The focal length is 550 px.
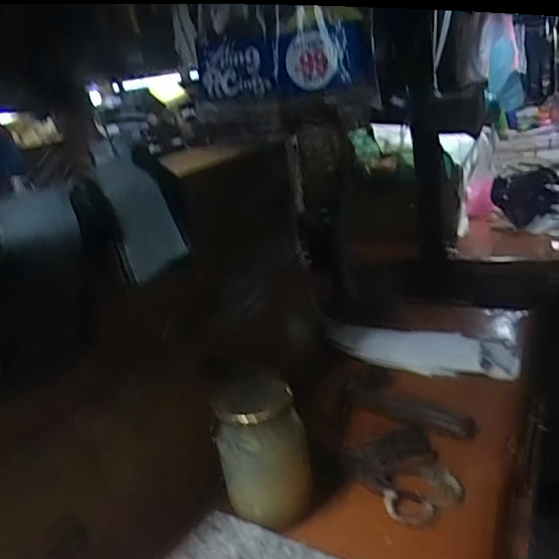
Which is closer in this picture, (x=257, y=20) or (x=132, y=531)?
(x=132, y=531)

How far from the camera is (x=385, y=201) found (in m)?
1.280

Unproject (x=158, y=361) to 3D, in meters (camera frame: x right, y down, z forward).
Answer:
(-0.111, 0.075, 0.509)

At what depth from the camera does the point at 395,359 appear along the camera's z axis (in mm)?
754

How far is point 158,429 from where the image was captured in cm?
51.0

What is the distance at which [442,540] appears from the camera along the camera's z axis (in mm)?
477

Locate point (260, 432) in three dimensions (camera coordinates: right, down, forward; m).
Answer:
(-0.016, 0.132, 0.476)

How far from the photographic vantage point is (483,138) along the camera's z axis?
162.9 cm

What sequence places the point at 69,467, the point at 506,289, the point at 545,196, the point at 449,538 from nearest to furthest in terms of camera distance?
the point at 69,467 → the point at 449,538 → the point at 506,289 → the point at 545,196

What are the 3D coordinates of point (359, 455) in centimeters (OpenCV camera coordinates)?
(8.2, 18.2, 57.0)

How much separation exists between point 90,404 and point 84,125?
6.322ft

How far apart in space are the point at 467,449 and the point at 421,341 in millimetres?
218

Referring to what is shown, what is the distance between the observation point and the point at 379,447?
582 mm

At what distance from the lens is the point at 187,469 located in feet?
1.686

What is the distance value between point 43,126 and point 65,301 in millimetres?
2531

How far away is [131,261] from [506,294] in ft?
3.741

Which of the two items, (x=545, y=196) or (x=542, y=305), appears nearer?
(x=542, y=305)

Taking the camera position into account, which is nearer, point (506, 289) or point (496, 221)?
point (506, 289)

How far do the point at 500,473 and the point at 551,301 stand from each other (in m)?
0.912

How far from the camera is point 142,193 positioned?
460mm

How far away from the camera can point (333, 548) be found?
19.40 inches

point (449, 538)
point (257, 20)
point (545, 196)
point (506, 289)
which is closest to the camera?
point (449, 538)

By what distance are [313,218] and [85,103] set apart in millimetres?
1544
